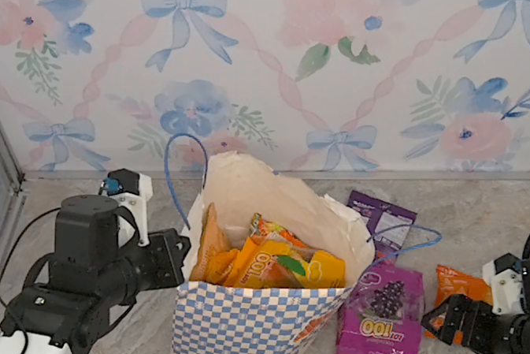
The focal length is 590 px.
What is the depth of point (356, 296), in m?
0.98
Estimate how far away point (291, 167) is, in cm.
126.1
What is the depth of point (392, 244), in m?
1.10
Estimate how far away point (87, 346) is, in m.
0.57
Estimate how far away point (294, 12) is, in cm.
99.4
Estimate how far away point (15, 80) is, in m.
1.09
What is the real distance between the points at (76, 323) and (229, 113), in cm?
71.0
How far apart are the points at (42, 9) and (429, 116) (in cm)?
73.6
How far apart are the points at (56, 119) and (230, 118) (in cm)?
34.3
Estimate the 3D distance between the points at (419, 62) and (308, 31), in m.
0.22
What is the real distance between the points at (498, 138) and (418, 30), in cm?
31.9
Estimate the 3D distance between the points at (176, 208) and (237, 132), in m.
0.46
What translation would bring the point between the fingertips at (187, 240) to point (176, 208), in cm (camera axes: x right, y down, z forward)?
-1.3, -4.3, -1.1
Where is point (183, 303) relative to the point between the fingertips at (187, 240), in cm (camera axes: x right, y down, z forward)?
-0.1, 8.1, -3.1
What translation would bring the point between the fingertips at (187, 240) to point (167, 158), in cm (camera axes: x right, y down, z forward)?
-2.1, -10.5, -4.3
